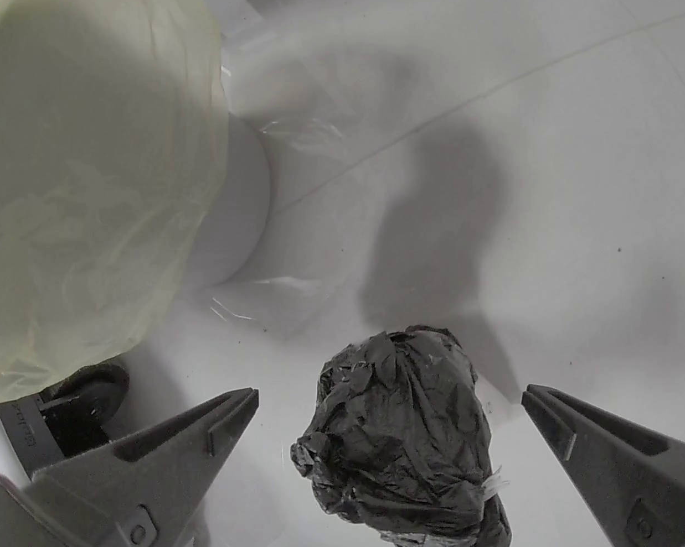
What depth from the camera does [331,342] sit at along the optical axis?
252 mm

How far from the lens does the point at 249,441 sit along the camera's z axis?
0.986 feet

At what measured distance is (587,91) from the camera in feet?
0.50

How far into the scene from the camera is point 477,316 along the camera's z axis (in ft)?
0.68

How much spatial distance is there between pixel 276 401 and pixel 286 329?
79 millimetres

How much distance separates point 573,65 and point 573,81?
17 mm

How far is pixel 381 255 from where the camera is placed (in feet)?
0.75

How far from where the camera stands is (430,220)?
0.21 m

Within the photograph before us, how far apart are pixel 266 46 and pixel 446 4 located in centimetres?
19.1

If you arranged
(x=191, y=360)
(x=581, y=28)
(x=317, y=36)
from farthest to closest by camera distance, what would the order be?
(x=191, y=360) > (x=317, y=36) > (x=581, y=28)

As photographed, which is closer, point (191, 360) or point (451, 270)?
point (451, 270)

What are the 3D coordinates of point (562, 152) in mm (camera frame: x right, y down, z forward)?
(168, -92, 169)

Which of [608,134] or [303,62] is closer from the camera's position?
[608,134]

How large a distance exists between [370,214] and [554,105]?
0.586 ft

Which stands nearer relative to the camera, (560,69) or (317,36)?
(560,69)

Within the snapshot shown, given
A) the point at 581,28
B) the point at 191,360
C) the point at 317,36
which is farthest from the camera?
the point at 191,360

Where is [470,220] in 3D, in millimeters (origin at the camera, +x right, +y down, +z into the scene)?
(97, -40, 201)

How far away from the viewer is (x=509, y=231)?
19.2 cm

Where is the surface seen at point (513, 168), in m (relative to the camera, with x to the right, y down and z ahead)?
(0.129, -0.080, 0.185)

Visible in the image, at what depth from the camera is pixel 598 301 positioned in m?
0.17

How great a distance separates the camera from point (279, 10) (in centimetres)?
24.7

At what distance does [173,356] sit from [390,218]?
30.6 cm

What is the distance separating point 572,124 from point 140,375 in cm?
57.4
